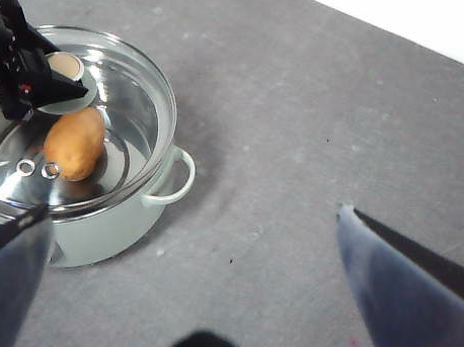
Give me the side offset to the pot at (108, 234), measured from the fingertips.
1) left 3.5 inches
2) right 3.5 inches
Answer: 1) left 3.5 inches
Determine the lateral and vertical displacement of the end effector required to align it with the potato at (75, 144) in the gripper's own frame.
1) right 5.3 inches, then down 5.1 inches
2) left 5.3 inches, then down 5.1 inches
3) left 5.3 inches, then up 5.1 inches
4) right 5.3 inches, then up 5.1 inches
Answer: 2) left 5.3 inches, then down 5.1 inches
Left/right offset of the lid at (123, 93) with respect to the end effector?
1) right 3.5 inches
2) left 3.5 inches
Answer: 2) left 3.5 inches
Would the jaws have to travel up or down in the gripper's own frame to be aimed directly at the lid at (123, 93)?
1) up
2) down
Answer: 2) down
